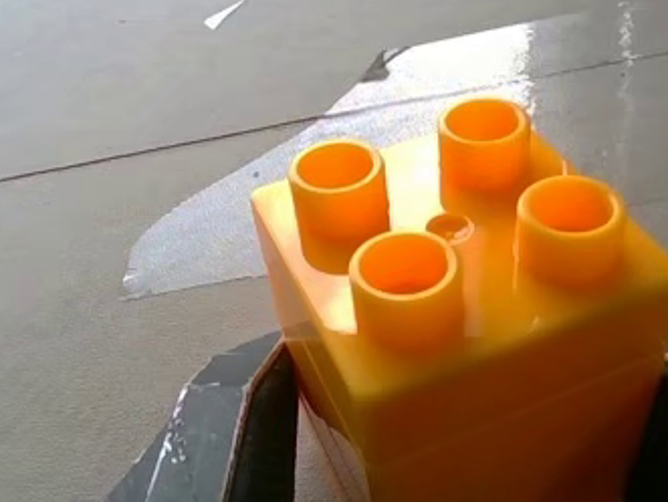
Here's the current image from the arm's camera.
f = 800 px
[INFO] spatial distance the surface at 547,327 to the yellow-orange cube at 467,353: 7 mm
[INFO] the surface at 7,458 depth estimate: 122 mm
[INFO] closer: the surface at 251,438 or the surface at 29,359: the surface at 251,438
